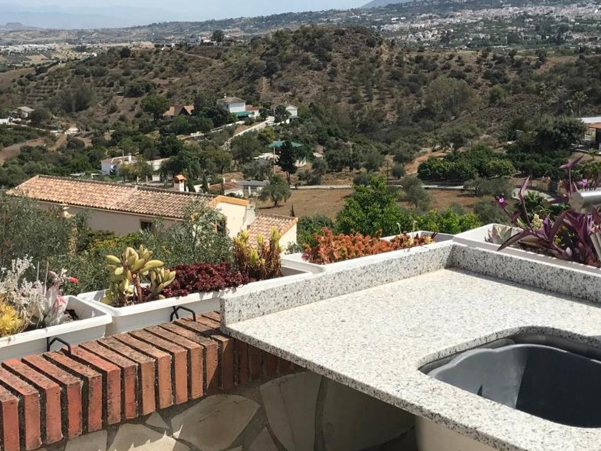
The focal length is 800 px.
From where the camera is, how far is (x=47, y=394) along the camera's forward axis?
1.72m

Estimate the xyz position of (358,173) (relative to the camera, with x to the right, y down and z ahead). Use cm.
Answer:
(358, -326, 5062)

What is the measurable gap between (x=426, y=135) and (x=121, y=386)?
172 ft

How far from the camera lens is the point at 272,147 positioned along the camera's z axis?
5469 cm

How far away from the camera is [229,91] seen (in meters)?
64.2

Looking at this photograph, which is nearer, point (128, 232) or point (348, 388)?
point (348, 388)

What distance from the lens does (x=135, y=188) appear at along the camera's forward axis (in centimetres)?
3307

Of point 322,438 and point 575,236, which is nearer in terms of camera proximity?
point 322,438

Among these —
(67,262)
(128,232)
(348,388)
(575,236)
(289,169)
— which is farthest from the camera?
(289,169)

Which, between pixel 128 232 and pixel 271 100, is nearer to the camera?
pixel 128 232

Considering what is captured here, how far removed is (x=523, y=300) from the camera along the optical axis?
2.48 m

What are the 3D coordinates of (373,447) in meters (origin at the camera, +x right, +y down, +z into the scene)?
(0.23, 0.70, 2.54)

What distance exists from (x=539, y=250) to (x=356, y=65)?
61317 millimetres

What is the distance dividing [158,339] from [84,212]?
29.6 meters

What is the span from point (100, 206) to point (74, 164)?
54.1 ft

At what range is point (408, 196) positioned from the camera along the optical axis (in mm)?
40613

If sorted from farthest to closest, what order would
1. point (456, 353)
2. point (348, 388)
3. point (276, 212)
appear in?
point (276, 212) > point (348, 388) > point (456, 353)

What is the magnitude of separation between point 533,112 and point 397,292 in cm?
5115

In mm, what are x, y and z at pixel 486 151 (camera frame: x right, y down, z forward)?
(10480, -4206, 46331)

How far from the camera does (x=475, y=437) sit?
4.88 feet

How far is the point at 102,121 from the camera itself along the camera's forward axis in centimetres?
6065

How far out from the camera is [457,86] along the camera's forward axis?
56.5 metres

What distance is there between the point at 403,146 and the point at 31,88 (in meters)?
32.1
